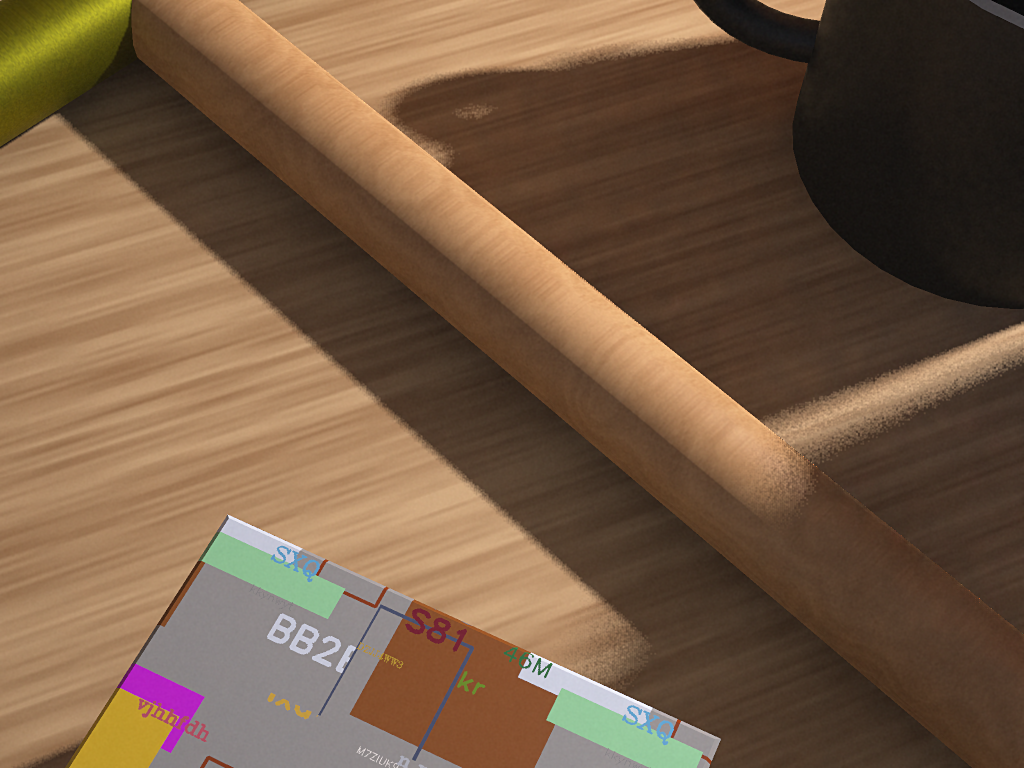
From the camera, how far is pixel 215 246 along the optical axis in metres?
0.376

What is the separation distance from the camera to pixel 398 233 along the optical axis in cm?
35.5

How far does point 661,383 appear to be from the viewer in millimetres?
333

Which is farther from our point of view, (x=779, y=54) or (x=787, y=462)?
(x=779, y=54)

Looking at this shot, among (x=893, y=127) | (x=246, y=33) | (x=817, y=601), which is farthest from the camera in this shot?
(x=246, y=33)

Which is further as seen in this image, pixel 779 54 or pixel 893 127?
pixel 779 54

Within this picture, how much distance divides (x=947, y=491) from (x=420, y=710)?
14.5 centimetres

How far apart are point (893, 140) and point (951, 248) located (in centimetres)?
2.9

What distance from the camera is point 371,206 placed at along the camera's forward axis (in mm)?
357

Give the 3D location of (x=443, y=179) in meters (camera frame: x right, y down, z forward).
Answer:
(-0.014, -0.043, 0.359)

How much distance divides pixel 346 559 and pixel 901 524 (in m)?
0.113

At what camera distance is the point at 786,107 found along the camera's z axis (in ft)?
1.336

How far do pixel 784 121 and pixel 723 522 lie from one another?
0.400 feet

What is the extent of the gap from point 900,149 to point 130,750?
0.200m

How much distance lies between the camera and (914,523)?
1.141ft

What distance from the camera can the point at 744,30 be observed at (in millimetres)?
389

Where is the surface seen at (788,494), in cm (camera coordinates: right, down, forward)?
(5.2, 2.1, 32.1)

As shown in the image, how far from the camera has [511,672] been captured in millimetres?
259

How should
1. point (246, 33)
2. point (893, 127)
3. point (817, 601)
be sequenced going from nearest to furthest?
point (817, 601), point (893, 127), point (246, 33)

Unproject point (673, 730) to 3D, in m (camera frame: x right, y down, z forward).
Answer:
(0.024, 0.052, 0.255)

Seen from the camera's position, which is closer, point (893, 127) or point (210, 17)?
point (893, 127)

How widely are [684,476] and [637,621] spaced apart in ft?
0.100

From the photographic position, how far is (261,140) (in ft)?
1.218
